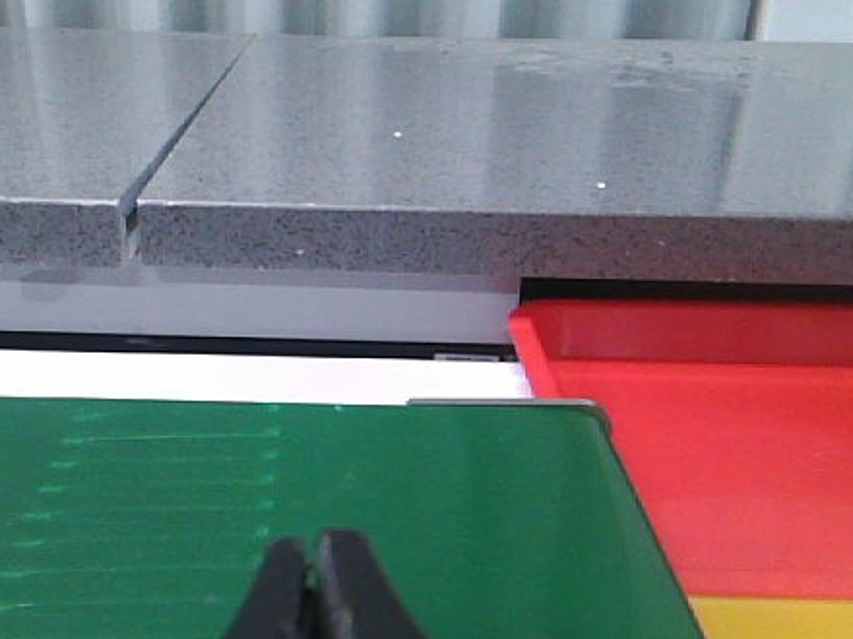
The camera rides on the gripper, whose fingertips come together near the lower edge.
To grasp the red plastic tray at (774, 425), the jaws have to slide right.
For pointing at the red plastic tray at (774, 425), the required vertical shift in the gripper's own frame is down.
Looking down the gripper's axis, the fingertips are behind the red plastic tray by 35.5 centimeters.
